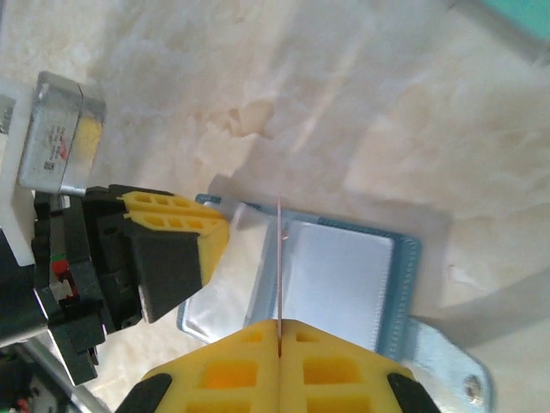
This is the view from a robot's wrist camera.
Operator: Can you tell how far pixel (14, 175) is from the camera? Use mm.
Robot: 132 mm
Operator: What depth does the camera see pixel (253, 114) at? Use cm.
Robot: 23.5 cm
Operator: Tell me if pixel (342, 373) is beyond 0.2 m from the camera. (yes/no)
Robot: no
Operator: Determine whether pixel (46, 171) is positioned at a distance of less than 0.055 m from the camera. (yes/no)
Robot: no
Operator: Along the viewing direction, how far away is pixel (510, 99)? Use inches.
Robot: 6.1 in
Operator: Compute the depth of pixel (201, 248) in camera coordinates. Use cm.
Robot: 18.5 cm
